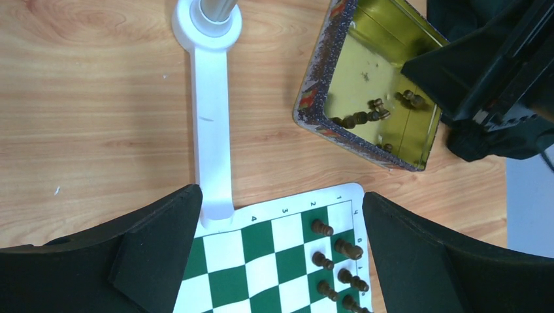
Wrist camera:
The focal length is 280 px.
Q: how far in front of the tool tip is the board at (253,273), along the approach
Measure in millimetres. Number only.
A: 15
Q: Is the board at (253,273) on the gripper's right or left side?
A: left
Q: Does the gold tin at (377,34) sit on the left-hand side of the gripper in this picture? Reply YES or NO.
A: NO
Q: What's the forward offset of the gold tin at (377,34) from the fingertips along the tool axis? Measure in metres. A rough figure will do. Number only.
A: 0.28
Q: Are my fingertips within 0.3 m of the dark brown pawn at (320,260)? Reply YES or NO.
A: YES
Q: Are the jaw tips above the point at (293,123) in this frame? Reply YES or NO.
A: NO
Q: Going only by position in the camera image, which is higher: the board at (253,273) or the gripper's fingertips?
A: the gripper's fingertips
